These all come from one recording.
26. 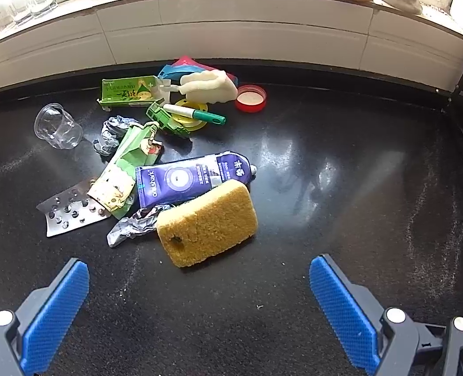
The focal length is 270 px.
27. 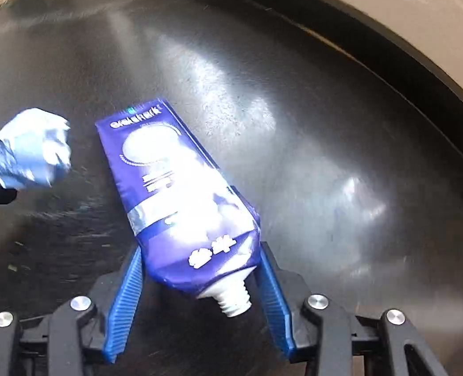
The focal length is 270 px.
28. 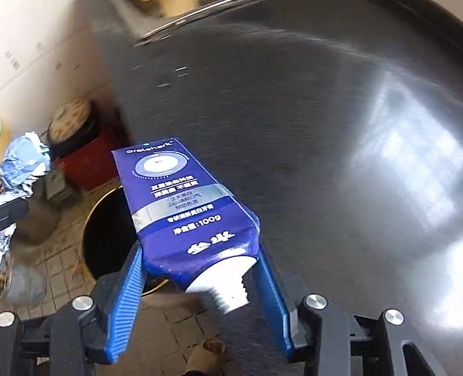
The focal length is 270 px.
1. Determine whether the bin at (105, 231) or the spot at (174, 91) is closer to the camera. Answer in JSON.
{"result": "spot at (174, 91)"}
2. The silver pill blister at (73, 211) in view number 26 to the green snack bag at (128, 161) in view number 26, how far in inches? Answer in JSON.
{"result_in": 4.8}
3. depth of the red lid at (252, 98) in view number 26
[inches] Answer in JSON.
{"result_in": 16.7}
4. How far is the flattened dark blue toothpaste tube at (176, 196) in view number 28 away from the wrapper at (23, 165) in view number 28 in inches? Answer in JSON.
{"result_in": 5.3}
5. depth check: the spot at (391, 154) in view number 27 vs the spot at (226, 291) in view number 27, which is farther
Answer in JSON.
{"result": "spot at (391, 154) in view number 27"}
